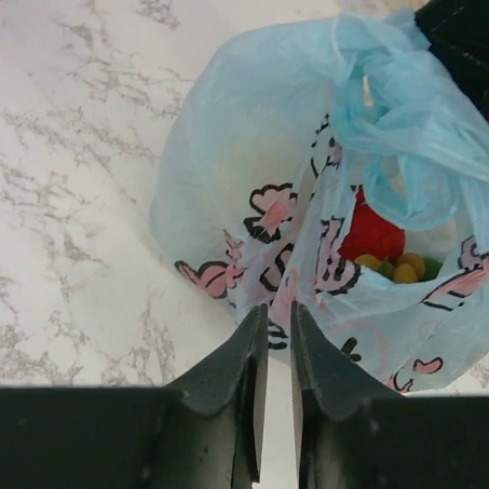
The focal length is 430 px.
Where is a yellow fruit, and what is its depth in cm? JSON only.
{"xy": [404, 274], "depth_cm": 30.7}
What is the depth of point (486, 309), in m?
0.226
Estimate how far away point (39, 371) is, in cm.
37.6
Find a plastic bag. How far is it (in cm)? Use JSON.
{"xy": [303, 112], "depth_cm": 20.7}
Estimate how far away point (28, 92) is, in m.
0.426
